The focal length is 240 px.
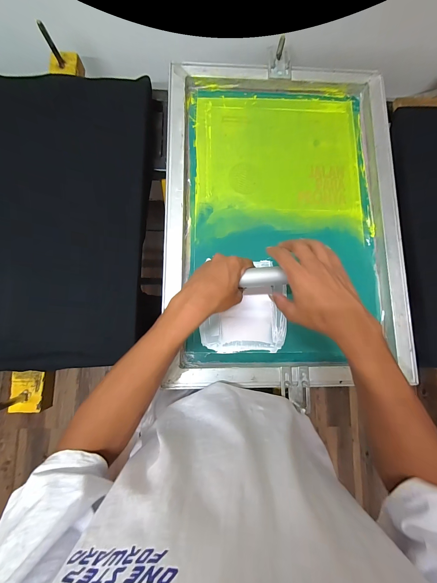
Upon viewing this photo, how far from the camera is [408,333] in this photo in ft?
1.482

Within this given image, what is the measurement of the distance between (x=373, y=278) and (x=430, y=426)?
0.300 meters

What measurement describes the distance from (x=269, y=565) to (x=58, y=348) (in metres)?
0.464

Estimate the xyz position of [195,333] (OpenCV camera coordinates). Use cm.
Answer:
(-4.4, 7.9, 45.7)

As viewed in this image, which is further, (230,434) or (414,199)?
(414,199)

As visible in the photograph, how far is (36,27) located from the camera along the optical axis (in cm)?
114.3

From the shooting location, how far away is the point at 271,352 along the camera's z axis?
1.510 feet

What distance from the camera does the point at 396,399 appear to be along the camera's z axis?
0.835 feet

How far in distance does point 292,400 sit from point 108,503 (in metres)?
0.310

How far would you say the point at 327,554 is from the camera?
168 millimetres

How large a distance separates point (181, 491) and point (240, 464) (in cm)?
6.4

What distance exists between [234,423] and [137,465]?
118 millimetres

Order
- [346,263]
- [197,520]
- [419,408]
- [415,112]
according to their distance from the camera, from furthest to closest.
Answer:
[415,112], [346,263], [419,408], [197,520]

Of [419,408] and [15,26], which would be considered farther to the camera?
[15,26]

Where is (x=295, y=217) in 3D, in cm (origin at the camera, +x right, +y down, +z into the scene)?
(16.0, -15.5, 50.2)

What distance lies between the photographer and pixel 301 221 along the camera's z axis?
1.646 ft

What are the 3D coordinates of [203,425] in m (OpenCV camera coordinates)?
(-0.020, 0.178, 0.319)

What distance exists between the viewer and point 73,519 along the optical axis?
0.194 m

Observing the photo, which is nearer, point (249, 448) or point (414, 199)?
point (249, 448)

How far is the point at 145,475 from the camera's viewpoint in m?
0.236

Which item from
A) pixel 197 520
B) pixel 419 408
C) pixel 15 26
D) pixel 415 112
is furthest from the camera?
pixel 15 26

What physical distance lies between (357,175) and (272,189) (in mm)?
191

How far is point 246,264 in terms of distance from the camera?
34.6cm
